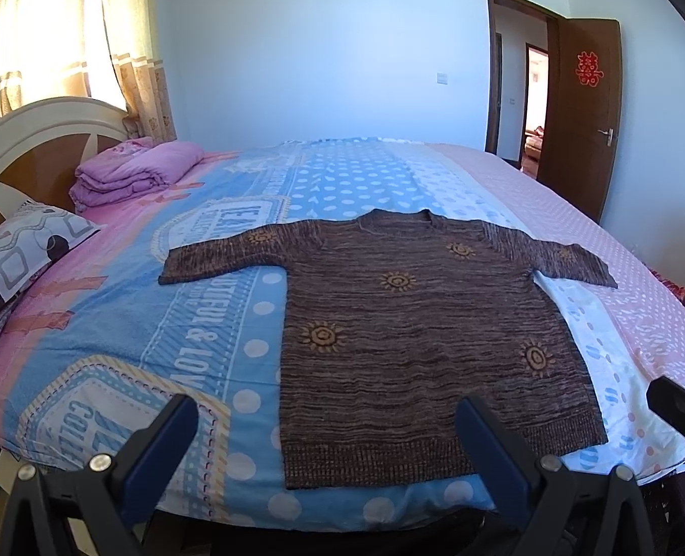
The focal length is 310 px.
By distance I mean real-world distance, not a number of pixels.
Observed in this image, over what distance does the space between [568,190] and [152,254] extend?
10.017 feet

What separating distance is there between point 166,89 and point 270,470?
2237mm

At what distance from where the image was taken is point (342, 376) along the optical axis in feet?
1.044

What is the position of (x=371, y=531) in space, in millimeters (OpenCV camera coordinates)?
(32, 233, 214)

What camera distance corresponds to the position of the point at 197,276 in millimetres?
472

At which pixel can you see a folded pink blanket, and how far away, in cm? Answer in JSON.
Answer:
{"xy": [136, 167], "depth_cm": 91.8}

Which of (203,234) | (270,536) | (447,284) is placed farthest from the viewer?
(203,234)

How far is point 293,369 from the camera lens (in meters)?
0.323

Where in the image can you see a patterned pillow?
(10, 273)

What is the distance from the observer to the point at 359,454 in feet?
0.825

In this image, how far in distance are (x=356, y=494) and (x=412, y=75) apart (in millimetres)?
2603

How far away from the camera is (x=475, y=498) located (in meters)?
0.220

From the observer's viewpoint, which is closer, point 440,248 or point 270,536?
point 270,536

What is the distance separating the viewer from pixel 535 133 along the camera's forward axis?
12.578 feet

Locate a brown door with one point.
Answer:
(585, 117)

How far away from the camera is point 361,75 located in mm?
2019

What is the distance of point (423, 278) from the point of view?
461mm

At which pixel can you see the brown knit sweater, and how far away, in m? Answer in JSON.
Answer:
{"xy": [428, 338], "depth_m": 0.354}

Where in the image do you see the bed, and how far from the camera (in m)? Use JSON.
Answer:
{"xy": [212, 318], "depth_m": 0.391}

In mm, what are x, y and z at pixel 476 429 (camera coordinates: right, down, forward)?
(45, 49, 85)

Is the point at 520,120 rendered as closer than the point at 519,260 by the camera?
No

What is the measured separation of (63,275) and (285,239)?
537 millimetres
